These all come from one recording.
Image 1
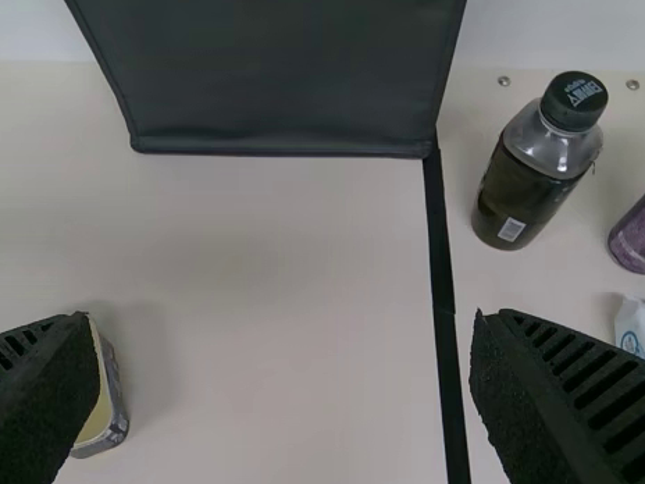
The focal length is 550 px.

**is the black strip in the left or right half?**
right

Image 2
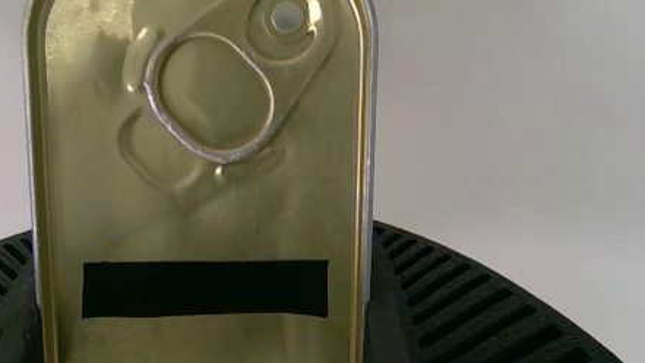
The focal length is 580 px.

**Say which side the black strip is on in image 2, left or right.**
left

